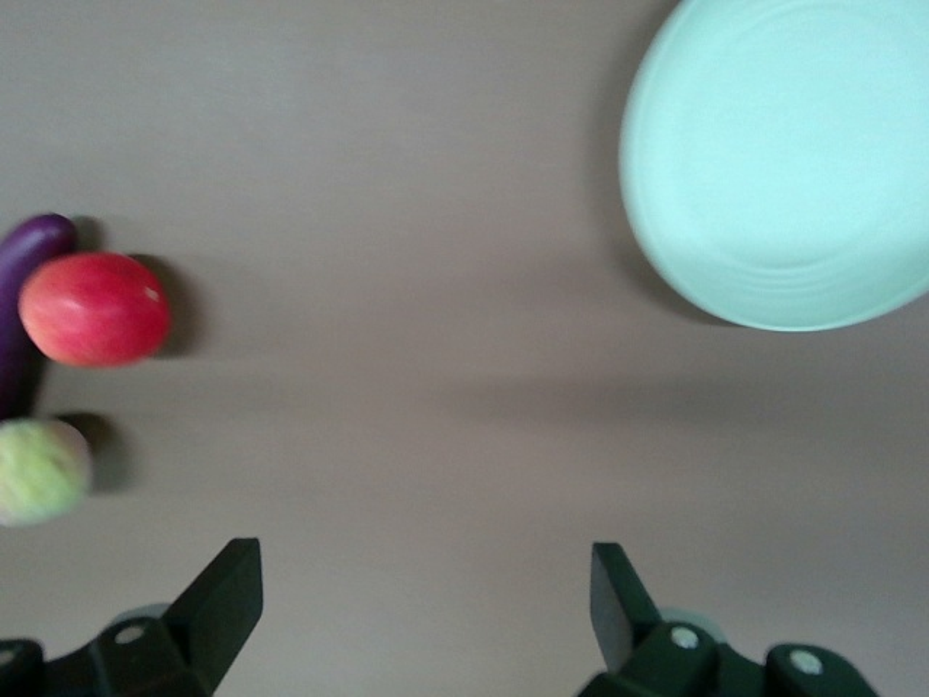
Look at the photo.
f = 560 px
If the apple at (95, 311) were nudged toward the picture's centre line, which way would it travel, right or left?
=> right
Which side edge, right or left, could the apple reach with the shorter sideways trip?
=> left
